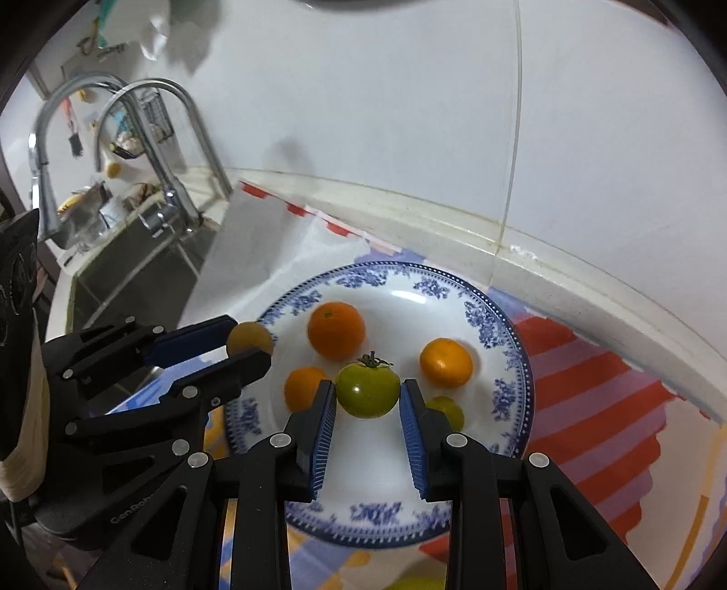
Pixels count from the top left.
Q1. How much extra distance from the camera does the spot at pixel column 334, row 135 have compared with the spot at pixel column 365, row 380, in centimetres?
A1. 10.5 cm

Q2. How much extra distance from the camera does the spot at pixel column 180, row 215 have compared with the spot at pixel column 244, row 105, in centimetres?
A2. 14.9 cm

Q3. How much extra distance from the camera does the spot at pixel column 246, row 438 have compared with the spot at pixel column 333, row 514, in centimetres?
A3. 3.4 cm

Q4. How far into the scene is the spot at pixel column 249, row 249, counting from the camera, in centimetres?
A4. 25.6 cm

